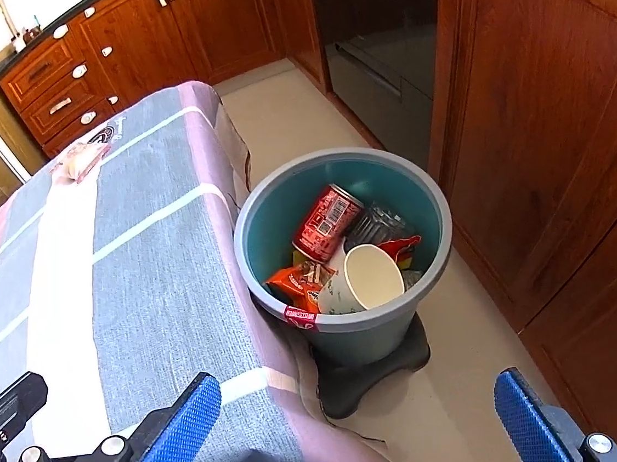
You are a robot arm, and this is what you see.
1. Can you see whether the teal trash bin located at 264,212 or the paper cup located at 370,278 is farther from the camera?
The teal trash bin, it's more distant.
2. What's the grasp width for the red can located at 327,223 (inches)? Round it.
About 2 in.
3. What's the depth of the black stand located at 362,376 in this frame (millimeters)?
Close to 571 mm.
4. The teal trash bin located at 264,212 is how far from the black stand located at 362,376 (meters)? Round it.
Around 0.33 m.
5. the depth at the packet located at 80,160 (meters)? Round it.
Its depth is about 0.37 m.
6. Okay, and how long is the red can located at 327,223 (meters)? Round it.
around 0.09 m
